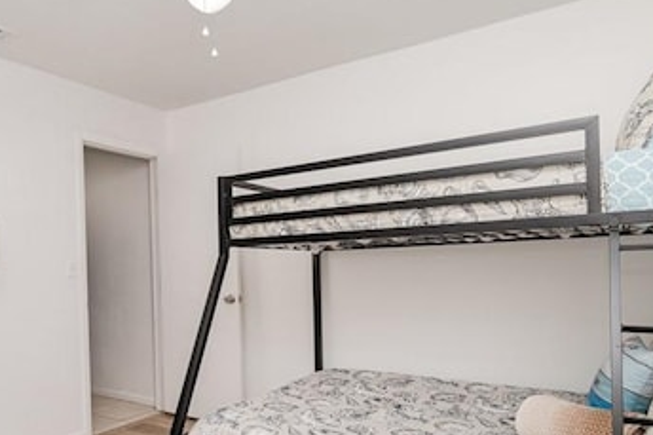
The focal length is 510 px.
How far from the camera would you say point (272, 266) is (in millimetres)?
3750

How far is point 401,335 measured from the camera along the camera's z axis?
133 inches

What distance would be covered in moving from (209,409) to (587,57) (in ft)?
10.8

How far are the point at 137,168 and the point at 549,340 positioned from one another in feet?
10.9

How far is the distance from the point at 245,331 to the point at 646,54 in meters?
2.82

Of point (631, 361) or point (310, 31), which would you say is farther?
point (310, 31)

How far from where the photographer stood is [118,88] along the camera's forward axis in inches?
142

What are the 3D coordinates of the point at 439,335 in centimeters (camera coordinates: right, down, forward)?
(65, 74, 327)

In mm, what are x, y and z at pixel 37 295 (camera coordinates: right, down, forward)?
(-1895, 503, 2986)

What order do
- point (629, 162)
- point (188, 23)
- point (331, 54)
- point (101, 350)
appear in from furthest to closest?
point (101, 350), point (331, 54), point (188, 23), point (629, 162)

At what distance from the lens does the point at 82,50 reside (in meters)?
2.94

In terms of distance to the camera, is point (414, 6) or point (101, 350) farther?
point (101, 350)

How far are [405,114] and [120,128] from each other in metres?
2.08

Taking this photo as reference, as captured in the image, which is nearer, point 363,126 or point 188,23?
point 188,23

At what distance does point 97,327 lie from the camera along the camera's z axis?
4.46 meters

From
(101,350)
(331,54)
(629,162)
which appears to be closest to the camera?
(629,162)

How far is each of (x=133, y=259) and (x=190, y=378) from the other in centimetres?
227

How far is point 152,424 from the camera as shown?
143 inches

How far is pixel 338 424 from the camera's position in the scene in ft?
7.45

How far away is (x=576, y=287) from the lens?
300 centimetres

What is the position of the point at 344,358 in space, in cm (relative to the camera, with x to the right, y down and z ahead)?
(9, 97, 349)

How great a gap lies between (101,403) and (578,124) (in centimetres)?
406

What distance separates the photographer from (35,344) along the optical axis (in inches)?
116
